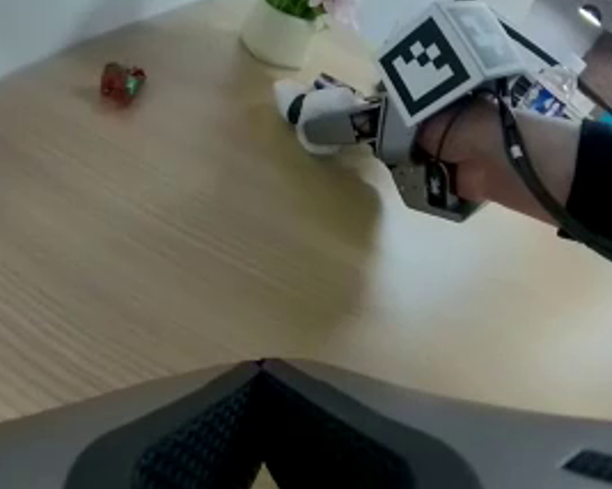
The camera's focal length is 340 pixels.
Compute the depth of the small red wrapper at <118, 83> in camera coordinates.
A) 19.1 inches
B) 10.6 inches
B
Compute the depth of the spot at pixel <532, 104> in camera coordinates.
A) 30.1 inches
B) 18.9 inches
B
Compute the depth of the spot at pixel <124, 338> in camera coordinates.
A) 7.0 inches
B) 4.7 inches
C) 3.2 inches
A
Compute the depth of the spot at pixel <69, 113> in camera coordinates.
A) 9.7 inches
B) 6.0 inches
A
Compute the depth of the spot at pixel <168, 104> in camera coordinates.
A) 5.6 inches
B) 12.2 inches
B
